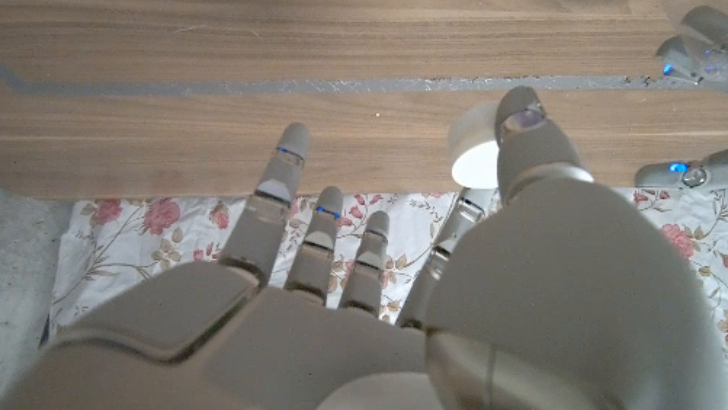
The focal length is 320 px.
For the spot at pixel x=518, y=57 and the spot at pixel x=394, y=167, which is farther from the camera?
spot at pixel x=394, y=167
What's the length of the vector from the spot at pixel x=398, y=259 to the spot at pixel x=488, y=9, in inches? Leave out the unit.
14.7
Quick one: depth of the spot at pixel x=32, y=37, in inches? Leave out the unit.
12.2
